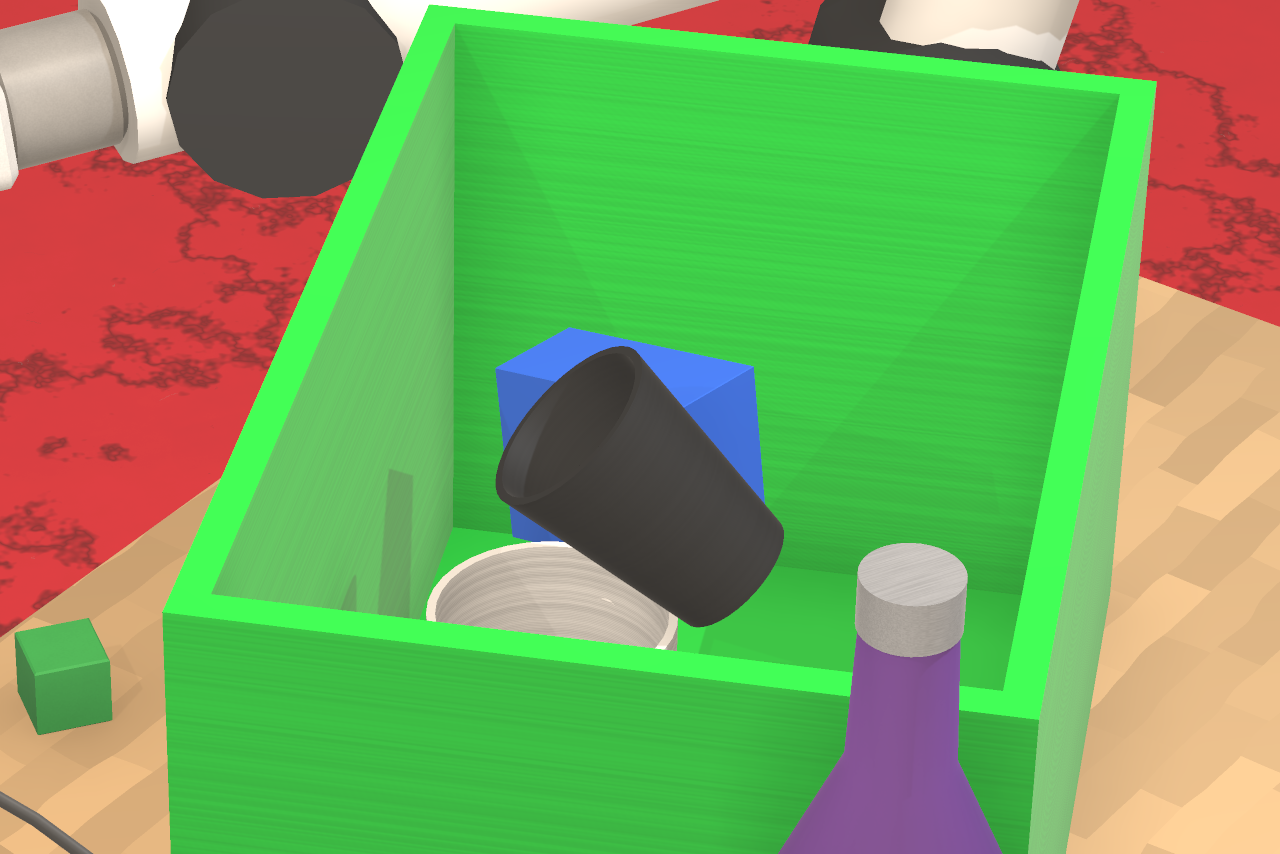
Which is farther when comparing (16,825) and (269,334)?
(269,334)

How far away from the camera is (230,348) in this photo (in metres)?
3.524

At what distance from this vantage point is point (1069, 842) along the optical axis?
1774 millimetres

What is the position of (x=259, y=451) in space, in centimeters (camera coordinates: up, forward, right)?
(-0.8, 157.1, -11.8)

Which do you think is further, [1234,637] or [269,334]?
[269,334]

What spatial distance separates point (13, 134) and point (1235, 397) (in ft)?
1.612

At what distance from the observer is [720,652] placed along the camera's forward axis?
185.8cm

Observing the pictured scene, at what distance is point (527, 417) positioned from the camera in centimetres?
167.2

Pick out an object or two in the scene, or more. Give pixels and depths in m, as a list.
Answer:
- cup (640,489): 1.627 m

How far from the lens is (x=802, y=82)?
70.44 inches

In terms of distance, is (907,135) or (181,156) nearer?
(907,135)

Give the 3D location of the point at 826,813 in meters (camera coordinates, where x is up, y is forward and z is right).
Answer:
(-0.108, 1.420, 0.052)

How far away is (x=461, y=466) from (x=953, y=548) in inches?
7.35

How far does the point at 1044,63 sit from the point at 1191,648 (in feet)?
0.786

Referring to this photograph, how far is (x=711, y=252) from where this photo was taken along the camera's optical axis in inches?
72.21

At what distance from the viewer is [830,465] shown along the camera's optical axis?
6.153ft

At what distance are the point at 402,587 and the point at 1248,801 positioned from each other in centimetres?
31.1

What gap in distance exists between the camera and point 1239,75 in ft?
12.725
